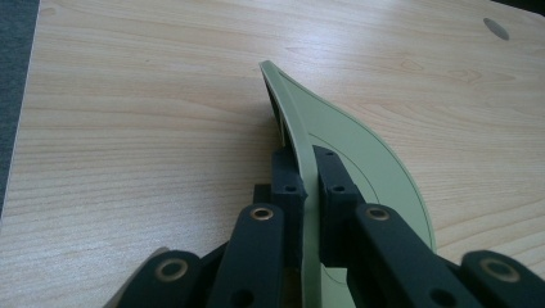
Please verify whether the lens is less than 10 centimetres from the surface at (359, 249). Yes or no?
Yes.
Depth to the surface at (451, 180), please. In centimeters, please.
21.6 centimetres.
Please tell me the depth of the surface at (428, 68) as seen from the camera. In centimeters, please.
29.0 centimetres.
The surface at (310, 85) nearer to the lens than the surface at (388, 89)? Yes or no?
Yes.
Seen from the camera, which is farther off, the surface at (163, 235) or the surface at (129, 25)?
The surface at (129, 25).
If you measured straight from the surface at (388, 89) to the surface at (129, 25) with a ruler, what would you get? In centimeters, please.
20.9 centimetres.
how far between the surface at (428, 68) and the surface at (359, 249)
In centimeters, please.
28.4 centimetres.
